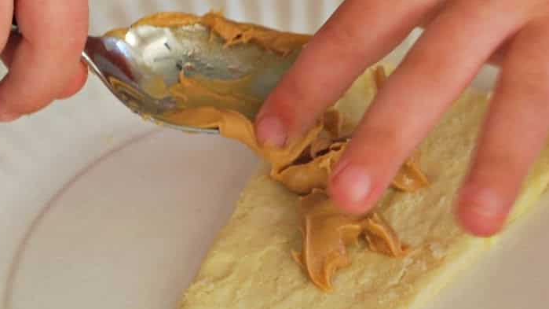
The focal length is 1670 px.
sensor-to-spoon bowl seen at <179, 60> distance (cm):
38.5
